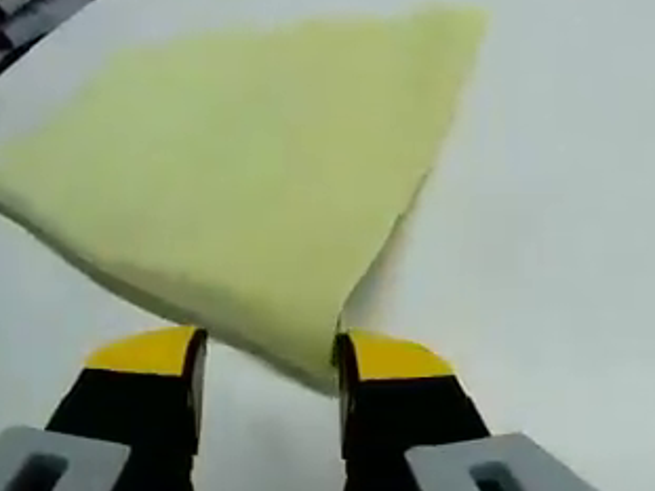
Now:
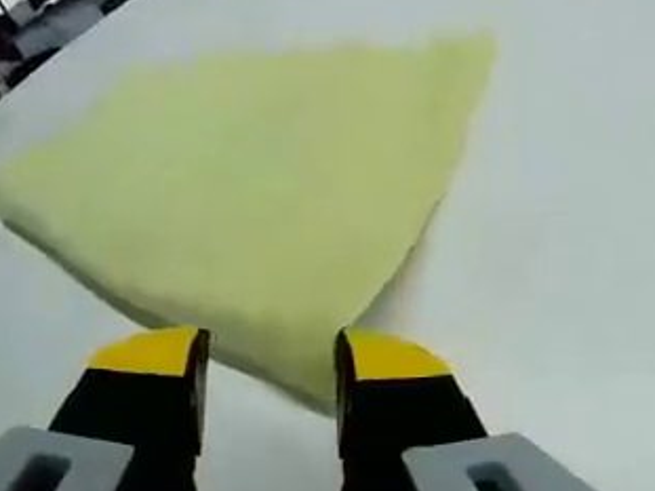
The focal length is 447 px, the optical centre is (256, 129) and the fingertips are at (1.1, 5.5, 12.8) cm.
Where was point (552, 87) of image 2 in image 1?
[541, 63]
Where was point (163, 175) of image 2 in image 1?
[150, 152]
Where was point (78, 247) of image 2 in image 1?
[67, 227]
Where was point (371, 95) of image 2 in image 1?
[358, 71]
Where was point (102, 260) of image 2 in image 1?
[90, 238]
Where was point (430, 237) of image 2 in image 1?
[417, 212]
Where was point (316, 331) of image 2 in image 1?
[306, 308]
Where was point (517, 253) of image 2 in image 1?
[503, 228]
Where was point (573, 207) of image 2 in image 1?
[561, 182]
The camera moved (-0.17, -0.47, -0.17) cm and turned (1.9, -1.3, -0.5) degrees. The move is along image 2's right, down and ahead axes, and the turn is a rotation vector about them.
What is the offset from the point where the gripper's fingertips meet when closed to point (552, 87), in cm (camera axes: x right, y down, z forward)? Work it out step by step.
In image 1: (541, 63)
Lens distortion: too large to triangulate
Depth by eye ≈ 19.5 cm
Right of the camera ≈ 15.4 cm
Down from the camera ≈ -2.2 cm
Offset = (right, down, depth) - fingertips = (15.4, -2.2, 19.5) - (1.1, 5.5, 12.8) = (14.3, -7.7, 6.7) cm
Between the fingers? no
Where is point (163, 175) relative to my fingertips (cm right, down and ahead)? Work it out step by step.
In image 1: (150, 152)
Lens distortion: small
Corrected for the turn = (150, 152) rotated by (-1.9, 1.3, 0.5) degrees = (160, 166)
Shift in y = 166 - 175 = -9 px, too small to triangulate
Depth by eye ≈ 27.7 cm
Right of the camera = (x - centre x) · depth / focal length = (163 - 256) · 27.7 / 447 = -5.8 cm
Down from the camera = (y - centre y) · depth / focal length = (175 - 129) · 27.7 / 447 = 2.9 cm
Offset = (right, down, depth) - fingertips = (-5.8, 2.9, 27.7) - (1.1, 5.5, 12.8) = (-6.9, -2.6, 14.9) cm
Between the fingers? no
